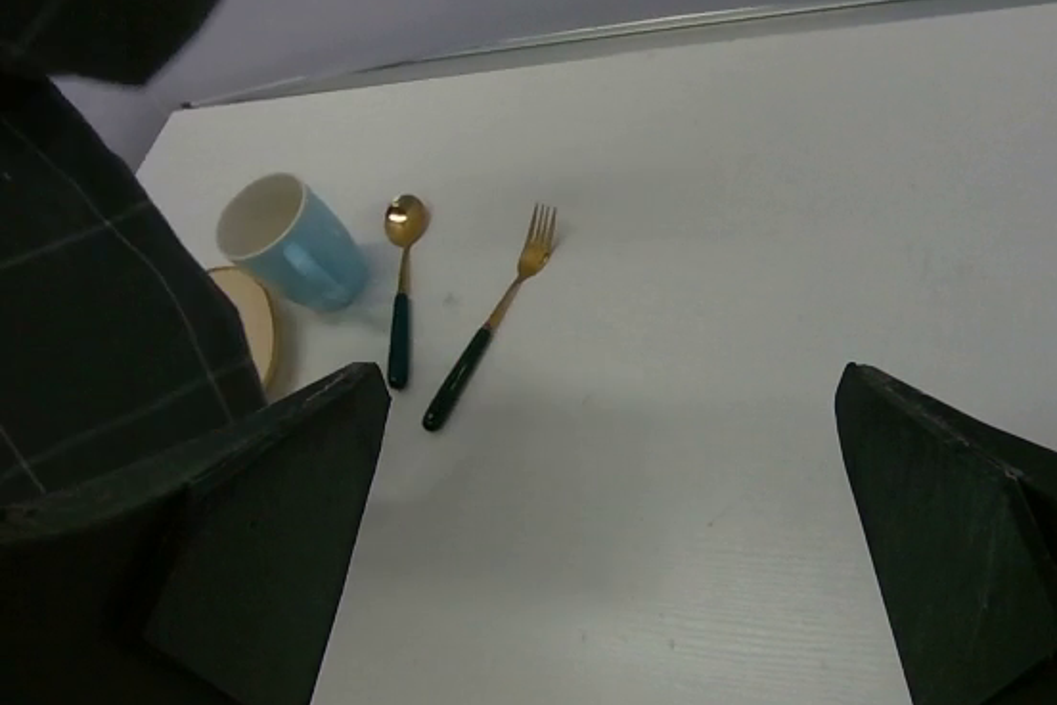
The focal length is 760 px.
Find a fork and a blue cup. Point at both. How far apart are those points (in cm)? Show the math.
Fork: pixel (542, 232), depth: about 59.5 cm
Blue cup: pixel (278, 232), depth: about 59.7 cm
Gap across the image: about 21.0 cm
Depth gap = 59.7 - 59.5 = 0.2 cm
Straight-line distance = sqrt(gap across the image^2 + depth gap^2) = sqrt(21.0^2 + 0.2^2) = 21.0 cm
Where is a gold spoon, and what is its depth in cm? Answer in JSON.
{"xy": [406, 219], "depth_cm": 63.8}
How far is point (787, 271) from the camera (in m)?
0.507
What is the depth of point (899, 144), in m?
0.534
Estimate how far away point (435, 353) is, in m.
0.571
